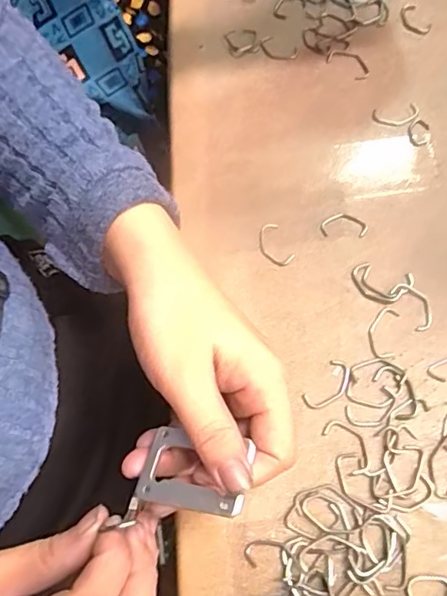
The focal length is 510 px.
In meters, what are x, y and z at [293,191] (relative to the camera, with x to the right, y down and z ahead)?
(0.050, -0.074, 0.353)

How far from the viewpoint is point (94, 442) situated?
36.3 centimetres

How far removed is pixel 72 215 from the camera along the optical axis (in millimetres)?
266

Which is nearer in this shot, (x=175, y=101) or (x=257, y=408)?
(x=257, y=408)

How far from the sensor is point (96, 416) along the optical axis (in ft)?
1.204

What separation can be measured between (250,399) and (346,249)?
0.152 meters

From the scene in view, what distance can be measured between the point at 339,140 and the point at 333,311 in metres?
0.133

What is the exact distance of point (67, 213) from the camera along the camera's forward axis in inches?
10.59

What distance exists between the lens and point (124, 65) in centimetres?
54.5

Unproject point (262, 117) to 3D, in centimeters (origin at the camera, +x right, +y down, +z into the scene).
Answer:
(3.1, -13.4, 37.9)

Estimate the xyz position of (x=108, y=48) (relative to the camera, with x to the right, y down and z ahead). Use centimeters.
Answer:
(-11.2, -25.1, 53.3)

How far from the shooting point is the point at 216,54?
408 millimetres

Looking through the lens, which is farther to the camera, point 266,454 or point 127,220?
point 127,220

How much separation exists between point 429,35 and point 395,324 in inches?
10.03

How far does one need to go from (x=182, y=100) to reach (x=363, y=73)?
0.142 metres

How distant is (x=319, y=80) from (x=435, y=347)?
22.5 centimetres

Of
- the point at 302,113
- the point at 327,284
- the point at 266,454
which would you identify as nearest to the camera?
the point at 266,454

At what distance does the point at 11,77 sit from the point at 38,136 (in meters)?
0.036

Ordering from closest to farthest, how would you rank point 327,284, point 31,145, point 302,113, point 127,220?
point 127,220 < point 31,145 < point 327,284 < point 302,113

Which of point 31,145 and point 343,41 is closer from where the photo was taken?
point 31,145

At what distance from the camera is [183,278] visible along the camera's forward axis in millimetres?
237

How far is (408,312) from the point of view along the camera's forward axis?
0.312 meters

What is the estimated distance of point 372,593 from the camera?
255 millimetres
